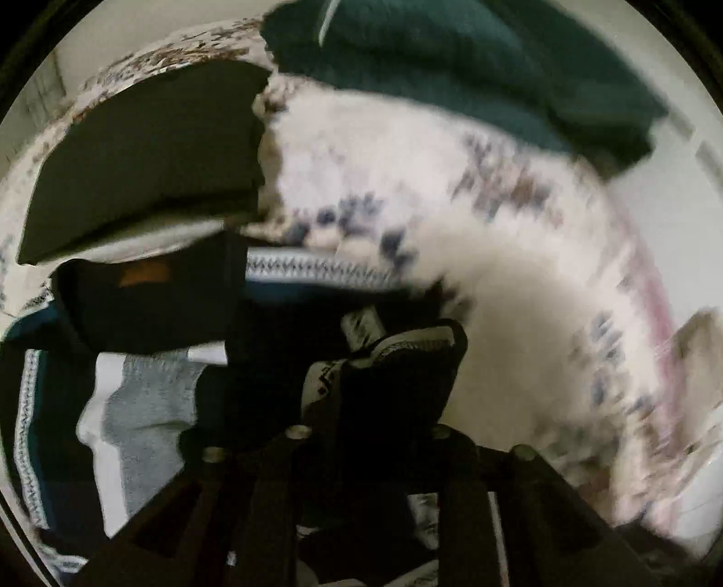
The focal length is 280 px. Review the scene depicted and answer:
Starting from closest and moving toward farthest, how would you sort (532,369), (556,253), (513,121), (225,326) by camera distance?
(225,326) < (532,369) < (556,253) < (513,121)

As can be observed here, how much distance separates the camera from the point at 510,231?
26.8 centimetres

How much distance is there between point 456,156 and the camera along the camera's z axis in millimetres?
300

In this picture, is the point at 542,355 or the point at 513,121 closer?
the point at 542,355

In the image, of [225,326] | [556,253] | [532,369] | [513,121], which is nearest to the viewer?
[225,326]

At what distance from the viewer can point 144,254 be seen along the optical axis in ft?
0.56

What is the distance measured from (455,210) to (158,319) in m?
0.28

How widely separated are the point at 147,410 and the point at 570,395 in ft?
1.15

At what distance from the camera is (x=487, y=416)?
0.18 m

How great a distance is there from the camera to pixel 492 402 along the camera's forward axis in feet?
0.61

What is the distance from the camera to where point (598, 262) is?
0.973 feet

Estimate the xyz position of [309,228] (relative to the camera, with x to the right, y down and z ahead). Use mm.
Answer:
(-41, -52, 215)

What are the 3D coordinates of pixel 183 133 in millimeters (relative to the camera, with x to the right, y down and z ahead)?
(-133, -120, 150)

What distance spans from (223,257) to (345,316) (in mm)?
99

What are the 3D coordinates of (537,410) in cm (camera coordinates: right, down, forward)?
(15.1, 9.9, 18.9)

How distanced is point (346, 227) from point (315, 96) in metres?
0.23

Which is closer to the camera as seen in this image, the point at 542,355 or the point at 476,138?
the point at 542,355

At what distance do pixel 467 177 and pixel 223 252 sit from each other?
0.27 metres

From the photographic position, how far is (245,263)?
0.608ft

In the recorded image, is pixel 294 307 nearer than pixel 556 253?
Yes

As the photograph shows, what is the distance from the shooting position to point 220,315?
17.0 cm

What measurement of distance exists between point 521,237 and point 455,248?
99 millimetres

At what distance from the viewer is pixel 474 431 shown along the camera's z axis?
17.4cm
